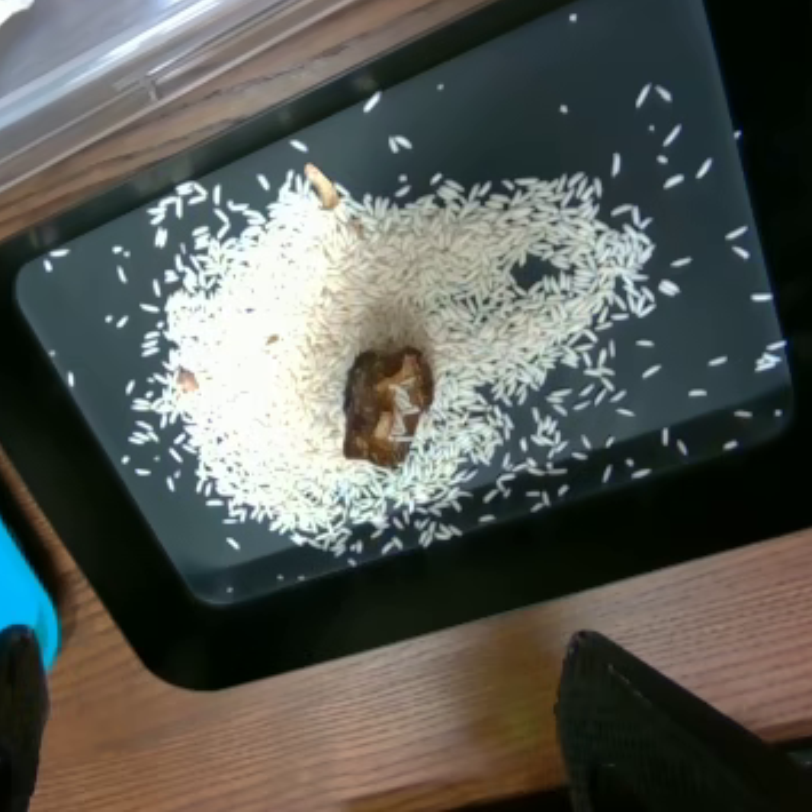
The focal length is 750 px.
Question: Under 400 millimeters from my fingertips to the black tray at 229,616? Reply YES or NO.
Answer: YES.

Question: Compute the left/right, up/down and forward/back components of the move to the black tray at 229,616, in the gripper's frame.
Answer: Left 31 millimeters / down 150 millimeters / forward 182 millimeters.

